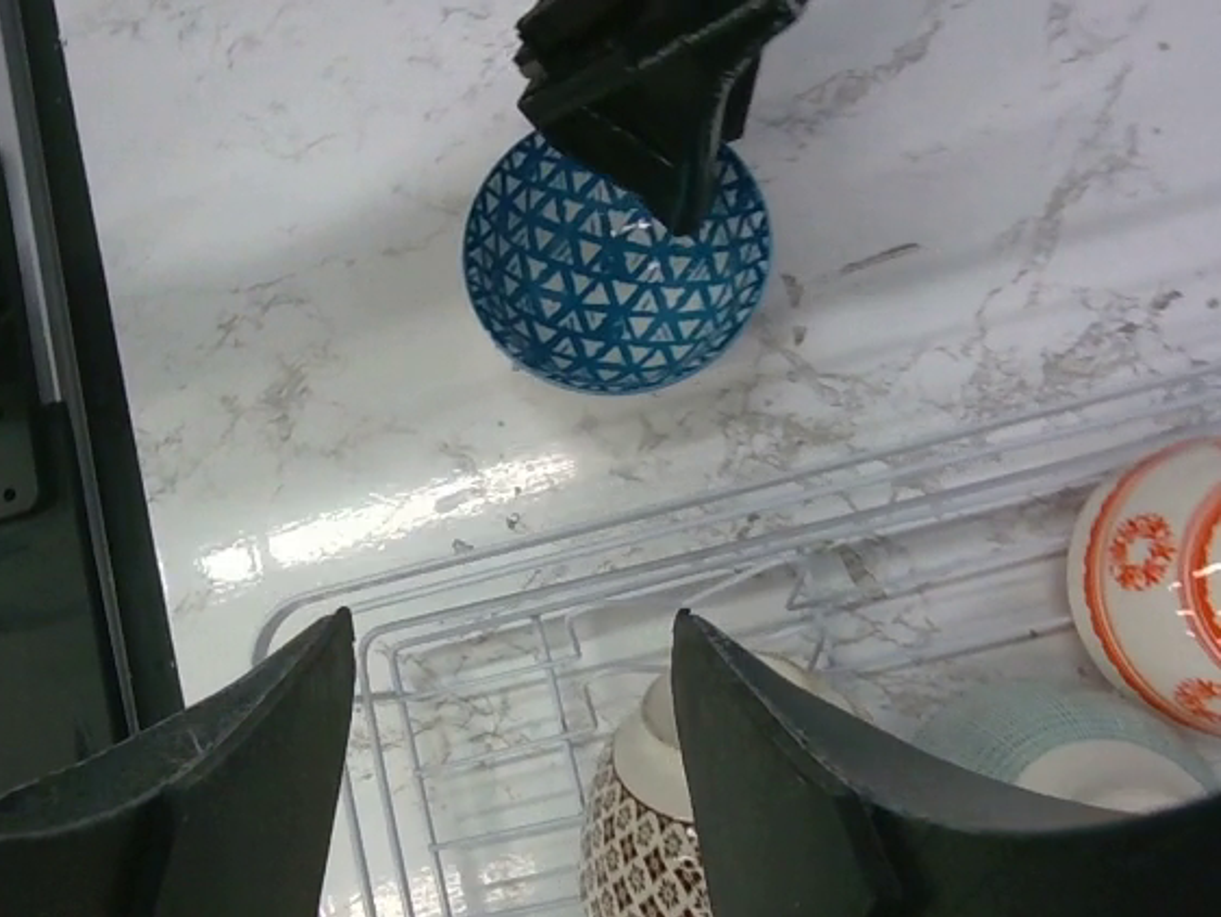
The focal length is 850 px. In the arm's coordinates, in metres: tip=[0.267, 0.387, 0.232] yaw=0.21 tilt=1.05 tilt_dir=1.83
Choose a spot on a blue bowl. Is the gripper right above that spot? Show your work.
Blue bowl: pixel (600, 303)
Going straight down, the gripper lands at: (563, 663)
Gap right in the image ≈ 0.019 m
Gap up in the image ≈ 0.153 m
Image right, in the arm's axes = (cos(yaw), sin(yaw)) = (cos(0.21), sin(0.21)) = (0.978, 0.208)
Image up, in the arm's axes = (-sin(yaw), cos(yaw)) = (-0.208, 0.978)
Move = gap right × image right + gap up × image up = 0.019 × (0.978, 0.208) + 0.153 × (-0.208, 0.978) = (-0.013, 0.154) m
Target = tip + move = (0.267, 0.387) + (-0.013, 0.154) = (0.254, 0.541) m
Distance to move = √((-0.013)² + 0.154²) = 0.155 m
Lined up (within 0.02 m)? 0.155 ≥ 0.02, so no
